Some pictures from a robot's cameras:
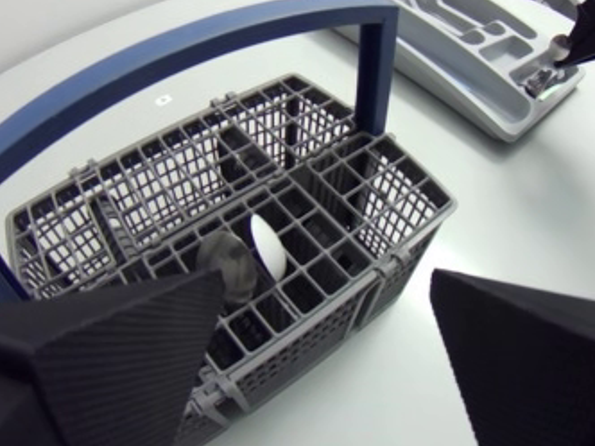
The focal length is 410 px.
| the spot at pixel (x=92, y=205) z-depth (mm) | 204 |
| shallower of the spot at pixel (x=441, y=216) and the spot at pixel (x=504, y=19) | spot at pixel (x=441, y=216) |
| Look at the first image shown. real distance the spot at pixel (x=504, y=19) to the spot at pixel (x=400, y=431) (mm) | 619 |
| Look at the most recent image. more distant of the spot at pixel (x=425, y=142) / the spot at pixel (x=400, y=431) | spot at pixel (x=425, y=142) |
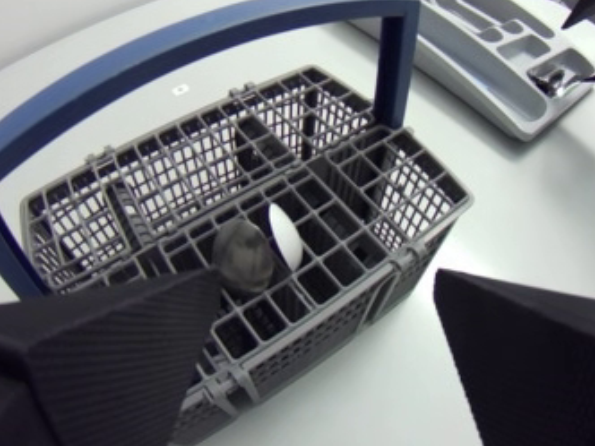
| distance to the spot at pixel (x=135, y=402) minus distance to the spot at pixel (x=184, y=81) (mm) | -371 |
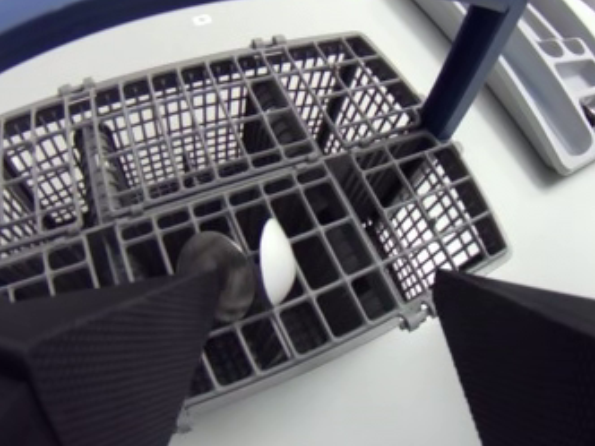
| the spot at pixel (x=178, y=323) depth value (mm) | 91 |
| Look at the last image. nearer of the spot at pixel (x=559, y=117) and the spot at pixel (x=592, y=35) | spot at pixel (x=559, y=117) |
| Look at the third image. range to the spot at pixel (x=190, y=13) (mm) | 365 |
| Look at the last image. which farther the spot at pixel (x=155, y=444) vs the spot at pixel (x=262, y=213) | spot at pixel (x=262, y=213) |
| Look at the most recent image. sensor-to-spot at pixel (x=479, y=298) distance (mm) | 86 |
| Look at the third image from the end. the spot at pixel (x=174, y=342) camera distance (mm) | 89 |
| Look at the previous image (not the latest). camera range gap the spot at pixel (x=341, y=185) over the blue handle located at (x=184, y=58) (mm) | 101 |
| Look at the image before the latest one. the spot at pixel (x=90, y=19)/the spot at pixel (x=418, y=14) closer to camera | spot at pixel (x=418, y=14) |
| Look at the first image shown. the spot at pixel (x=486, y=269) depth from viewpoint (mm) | 320 |
